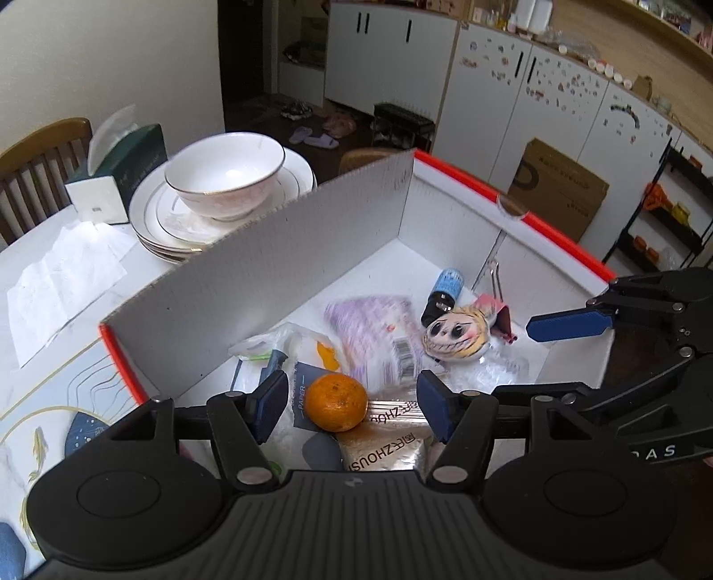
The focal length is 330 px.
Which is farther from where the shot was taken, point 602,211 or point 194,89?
point 602,211

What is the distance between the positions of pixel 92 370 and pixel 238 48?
9.609 feet

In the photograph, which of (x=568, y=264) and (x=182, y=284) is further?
(x=568, y=264)

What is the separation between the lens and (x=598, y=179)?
3.843ft

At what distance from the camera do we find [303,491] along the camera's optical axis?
5.5cm

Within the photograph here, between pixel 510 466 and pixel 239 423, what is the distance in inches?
2.65

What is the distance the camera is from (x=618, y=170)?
1111mm

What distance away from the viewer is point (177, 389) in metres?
0.216

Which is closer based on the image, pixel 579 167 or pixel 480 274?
pixel 480 274

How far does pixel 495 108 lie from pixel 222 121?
1.322 m

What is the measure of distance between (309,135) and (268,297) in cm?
215.9

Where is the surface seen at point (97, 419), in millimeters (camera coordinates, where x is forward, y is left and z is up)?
(200, 208, -99)

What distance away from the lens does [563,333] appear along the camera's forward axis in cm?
18.2

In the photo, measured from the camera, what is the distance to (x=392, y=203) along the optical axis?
305 millimetres

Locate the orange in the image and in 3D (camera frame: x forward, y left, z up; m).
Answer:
(337, 402), at (0.184, 0.009, -0.059)

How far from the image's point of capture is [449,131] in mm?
1703

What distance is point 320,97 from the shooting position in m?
2.270

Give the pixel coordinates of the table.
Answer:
(55, 375)

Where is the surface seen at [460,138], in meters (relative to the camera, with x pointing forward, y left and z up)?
(1.675, -0.609, 0.905)
